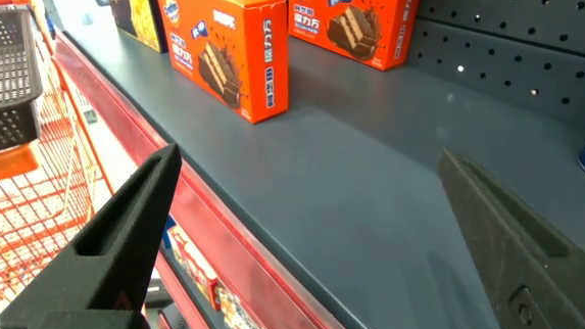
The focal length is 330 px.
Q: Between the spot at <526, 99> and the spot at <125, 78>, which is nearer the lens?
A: The spot at <526, 99>.
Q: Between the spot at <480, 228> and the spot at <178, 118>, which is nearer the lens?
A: The spot at <480, 228>.
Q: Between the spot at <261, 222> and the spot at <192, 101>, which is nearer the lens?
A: The spot at <261, 222>.
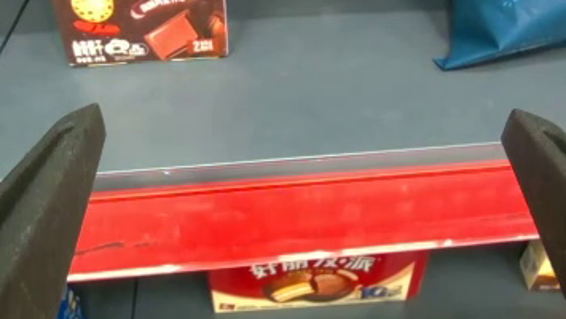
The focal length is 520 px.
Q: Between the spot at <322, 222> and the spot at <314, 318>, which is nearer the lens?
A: The spot at <322, 222>.
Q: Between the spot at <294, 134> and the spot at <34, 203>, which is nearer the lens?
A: The spot at <34, 203>.
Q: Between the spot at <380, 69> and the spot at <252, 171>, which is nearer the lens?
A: The spot at <252, 171>.
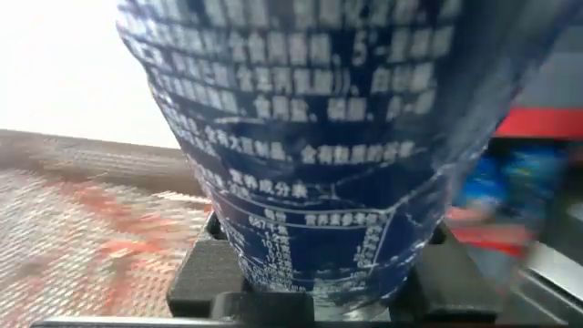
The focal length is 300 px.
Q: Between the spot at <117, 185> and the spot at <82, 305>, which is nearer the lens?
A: The spot at <82, 305>.
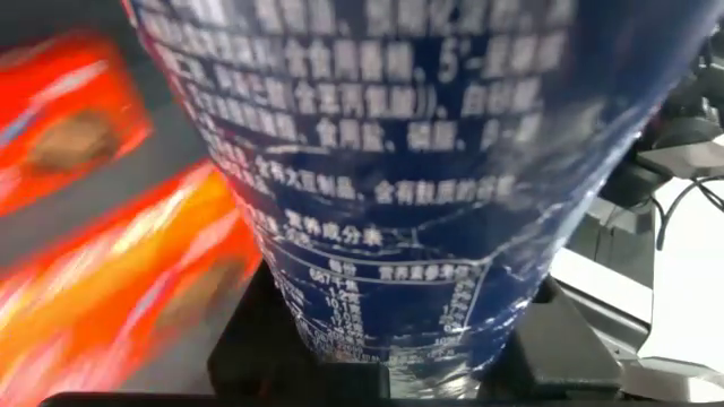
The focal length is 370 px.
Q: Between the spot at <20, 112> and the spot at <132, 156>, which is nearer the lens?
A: The spot at <20, 112>.
